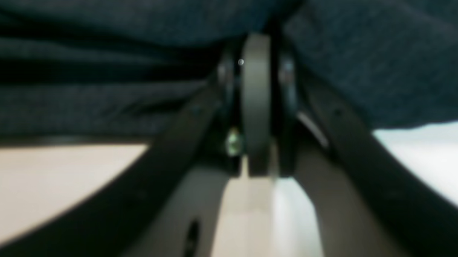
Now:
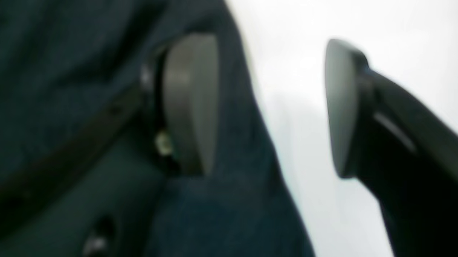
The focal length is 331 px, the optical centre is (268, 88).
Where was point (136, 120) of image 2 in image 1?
on the gripper
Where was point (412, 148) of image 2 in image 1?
on the gripper
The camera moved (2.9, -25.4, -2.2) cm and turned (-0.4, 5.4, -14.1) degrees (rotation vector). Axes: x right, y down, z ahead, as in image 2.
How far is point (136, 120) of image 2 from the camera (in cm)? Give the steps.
In image 1: it moves with the camera, so can't triangulate
Depth by eye ≈ 8.1 cm
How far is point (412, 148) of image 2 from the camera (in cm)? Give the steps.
In image 1: it moves with the camera, so can't triangulate
Depth by eye ≈ 6.9 cm
